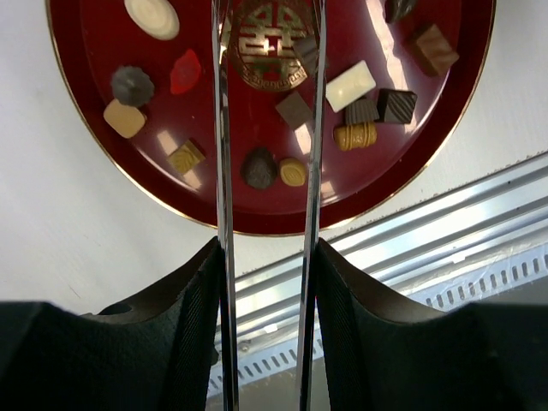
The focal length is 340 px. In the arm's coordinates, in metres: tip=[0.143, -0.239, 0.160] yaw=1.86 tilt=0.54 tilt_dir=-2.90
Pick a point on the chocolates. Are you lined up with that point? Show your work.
Chocolates: pixel (294, 110)
Going straight down, the gripper lands at: (263, 176)
Gap right in the image ≈ 0.023 m
Gap up in the image ≈ 0.052 m
Image right, in the arm's axes = (cos(yaw), sin(yaw)) = (cos(1.86), sin(1.86)) = (-0.285, 0.958)
Image up, in the arm's axes = (-sin(yaw), cos(yaw)) = (-0.958, -0.285)
Move = gap right * image right + gap up * image up = 0.023 * (-0.285, 0.958) + 0.052 * (-0.958, -0.285) = (-0.056, 0.007) m
New position = tip + move = (0.143, -0.239) + (-0.056, 0.007) = (0.087, -0.232) m
Distance to move = sqrt((-0.056)^2 + 0.007^2) = 0.056 m
Lined up (within 0.02 m)? 0.056 >= 0.02, so no
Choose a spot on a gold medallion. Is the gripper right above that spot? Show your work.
Gold medallion: pixel (272, 43)
Going straight down, the gripper lands at: (263, 176)
Gap right in the image ≈ 0.007 m
Gap up in the image ≈ 0.099 m
Image right, in the arm's axes = (cos(yaw), sin(yaw)) = (cos(1.86), sin(1.86)) = (-0.285, 0.958)
Image up, in the arm's axes = (-sin(yaw), cos(yaw)) = (-0.958, -0.285)
Move = gap right * image right + gap up * image up = 0.007 * (-0.285, 0.958) + 0.099 * (-0.958, -0.285) = (-0.097, -0.022) m
New position = tip + move = (0.143, -0.239) + (-0.097, -0.022) = (0.046, -0.261) m
Distance to move = sqrt((-0.097)^2 + (-0.022)^2) = 0.099 m
Lined up (within 0.02 m)? 0.099 >= 0.02, so no
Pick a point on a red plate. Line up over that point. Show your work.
Red plate: pixel (402, 158)
Going straight down, the gripper lands at: (263, 176)
Gap right in the image ≈ 0.117 m
Gap up in the image ≈ 0.012 m
Image right, in the arm's axes = (cos(yaw), sin(yaw)) = (cos(1.86), sin(1.86)) = (-0.285, 0.958)
Image up, in the arm's axes = (-sin(yaw), cos(yaw)) = (-0.958, -0.285)
Move = gap right * image right + gap up * image up = 0.117 * (-0.285, 0.958) + 0.012 * (-0.958, -0.285) = (-0.045, 0.109) m
New position = tip + move = (0.143, -0.239) + (-0.045, 0.109) = (0.098, -0.130) m
Distance to move = sqrt((-0.045)^2 + 0.109^2) = 0.118 m
Lined up before the move (within 0.02 m)? 0.118 >= 0.02, so no
